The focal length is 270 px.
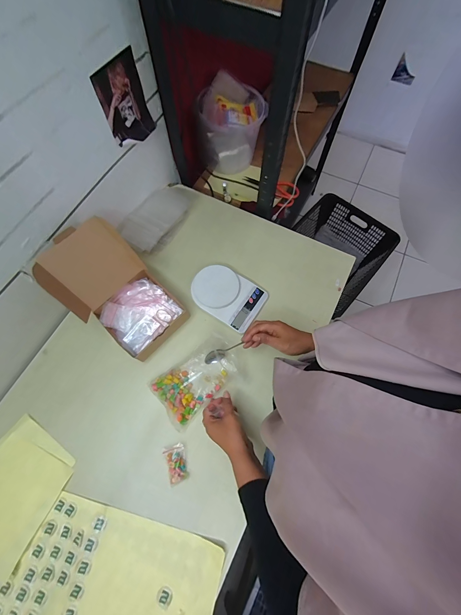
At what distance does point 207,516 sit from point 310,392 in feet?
1.412

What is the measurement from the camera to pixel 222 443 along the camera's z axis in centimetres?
50.7

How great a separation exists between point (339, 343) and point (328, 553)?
18.7cm

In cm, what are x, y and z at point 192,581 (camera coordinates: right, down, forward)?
(-7.1, 51.6, 50.9)

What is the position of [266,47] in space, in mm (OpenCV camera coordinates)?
(61, -433, 450)

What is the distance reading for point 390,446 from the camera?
8.03 inches

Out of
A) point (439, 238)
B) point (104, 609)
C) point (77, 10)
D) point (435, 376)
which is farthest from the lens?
point (439, 238)

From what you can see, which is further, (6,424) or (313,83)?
(313,83)

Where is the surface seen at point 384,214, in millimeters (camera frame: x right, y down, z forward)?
(1048, -631, 1840)

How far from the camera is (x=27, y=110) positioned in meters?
0.414

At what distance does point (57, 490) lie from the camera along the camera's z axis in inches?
21.89

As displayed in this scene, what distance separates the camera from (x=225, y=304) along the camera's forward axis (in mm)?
671

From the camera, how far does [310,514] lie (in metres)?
0.225

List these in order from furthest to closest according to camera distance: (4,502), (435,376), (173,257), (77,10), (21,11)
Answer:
(173,257) > (4,502) > (77,10) > (21,11) > (435,376)

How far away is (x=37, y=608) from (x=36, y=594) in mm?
22

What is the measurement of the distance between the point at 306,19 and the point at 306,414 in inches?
21.66

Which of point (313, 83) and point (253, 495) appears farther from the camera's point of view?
point (313, 83)

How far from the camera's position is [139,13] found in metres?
0.494

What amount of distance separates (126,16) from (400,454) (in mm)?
743

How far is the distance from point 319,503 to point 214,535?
0.439m

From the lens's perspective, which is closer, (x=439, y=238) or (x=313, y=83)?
(x=313, y=83)

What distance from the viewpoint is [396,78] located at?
152.4 cm

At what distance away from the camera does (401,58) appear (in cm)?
141.0
